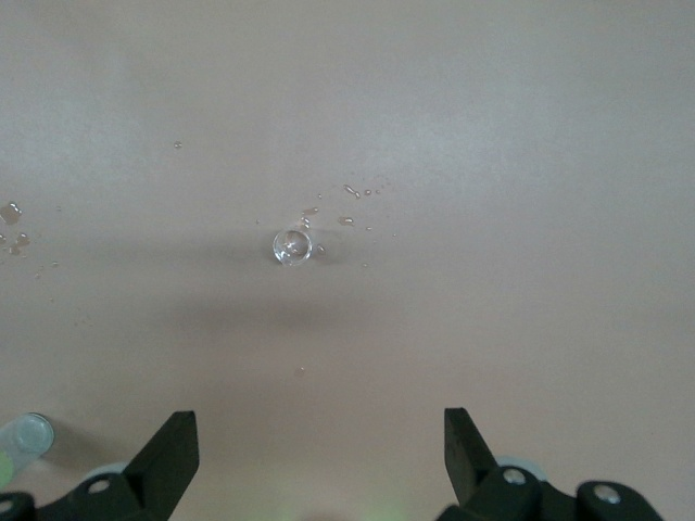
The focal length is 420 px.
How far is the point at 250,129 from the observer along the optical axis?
23.28 inches

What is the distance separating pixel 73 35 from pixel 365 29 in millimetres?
403

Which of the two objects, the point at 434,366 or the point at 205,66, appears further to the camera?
the point at 434,366

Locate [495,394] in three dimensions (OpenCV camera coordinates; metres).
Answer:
(0.227, 0.206, 0.652)

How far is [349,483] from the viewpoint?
686 millimetres

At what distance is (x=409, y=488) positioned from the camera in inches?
26.95

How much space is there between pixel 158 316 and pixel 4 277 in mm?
242

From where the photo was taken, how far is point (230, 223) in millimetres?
615

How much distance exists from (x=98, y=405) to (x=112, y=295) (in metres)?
0.19

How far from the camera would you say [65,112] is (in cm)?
59.3

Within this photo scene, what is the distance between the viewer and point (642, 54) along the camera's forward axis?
1.843 ft

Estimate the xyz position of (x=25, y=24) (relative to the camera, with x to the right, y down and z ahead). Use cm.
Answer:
(-44.6, -32.7, 57.4)

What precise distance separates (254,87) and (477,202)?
352mm

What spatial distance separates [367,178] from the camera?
599mm

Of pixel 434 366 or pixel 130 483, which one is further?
pixel 434 366

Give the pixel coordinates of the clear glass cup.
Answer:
[292,246]

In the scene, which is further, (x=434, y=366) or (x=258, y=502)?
(x=258, y=502)

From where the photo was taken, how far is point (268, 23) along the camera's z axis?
22.29 inches
